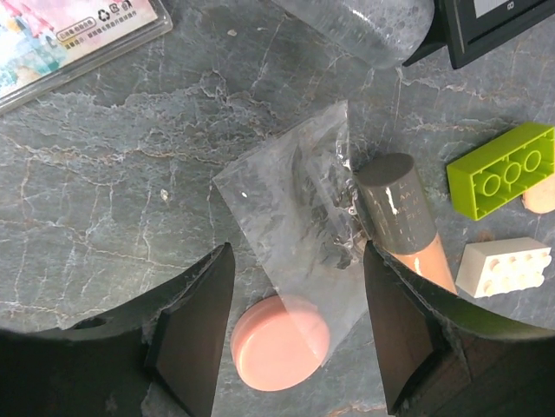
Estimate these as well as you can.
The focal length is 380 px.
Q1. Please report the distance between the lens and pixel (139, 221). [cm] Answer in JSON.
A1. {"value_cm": 17.0}

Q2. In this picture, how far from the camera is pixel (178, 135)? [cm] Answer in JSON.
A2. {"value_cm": 16.3}

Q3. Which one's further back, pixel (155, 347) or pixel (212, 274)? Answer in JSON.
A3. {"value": "pixel (212, 274)"}

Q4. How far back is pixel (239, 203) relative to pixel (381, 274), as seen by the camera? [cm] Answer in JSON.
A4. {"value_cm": 6.7}

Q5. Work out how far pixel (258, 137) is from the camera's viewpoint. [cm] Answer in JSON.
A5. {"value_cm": 17.4}

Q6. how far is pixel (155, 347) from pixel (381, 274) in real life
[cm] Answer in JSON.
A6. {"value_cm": 7.1}

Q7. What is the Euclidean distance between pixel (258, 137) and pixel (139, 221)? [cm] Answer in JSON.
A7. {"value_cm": 6.5}

